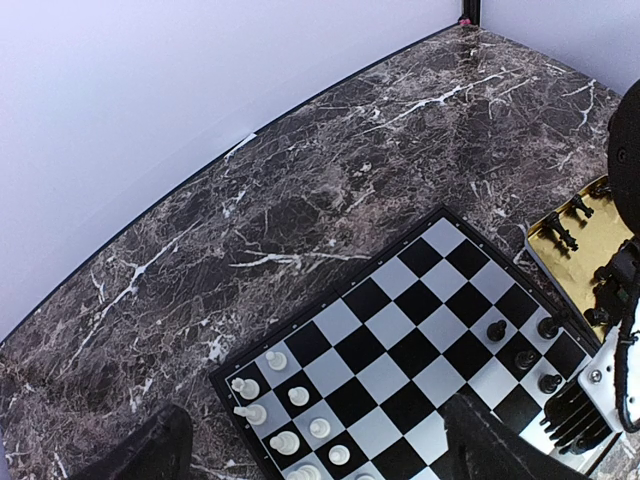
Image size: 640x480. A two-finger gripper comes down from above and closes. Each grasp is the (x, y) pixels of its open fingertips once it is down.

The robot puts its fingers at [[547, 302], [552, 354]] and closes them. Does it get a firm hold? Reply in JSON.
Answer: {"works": true}

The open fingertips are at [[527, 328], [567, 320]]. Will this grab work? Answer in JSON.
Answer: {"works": true}

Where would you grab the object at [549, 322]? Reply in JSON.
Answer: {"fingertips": [[531, 331], [565, 322]]}

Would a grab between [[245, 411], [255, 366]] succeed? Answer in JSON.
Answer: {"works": false, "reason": "blocked"}

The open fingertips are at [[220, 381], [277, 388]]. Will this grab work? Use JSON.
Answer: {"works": true}

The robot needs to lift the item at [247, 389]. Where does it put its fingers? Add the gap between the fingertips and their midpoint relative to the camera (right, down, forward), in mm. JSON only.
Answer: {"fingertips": [[223, 396], [272, 378]], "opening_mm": 47, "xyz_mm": [-54, 124, 268]}

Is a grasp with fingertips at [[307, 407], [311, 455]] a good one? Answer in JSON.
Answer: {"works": false, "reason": "misses"}

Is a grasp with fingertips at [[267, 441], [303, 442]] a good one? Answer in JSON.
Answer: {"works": true}

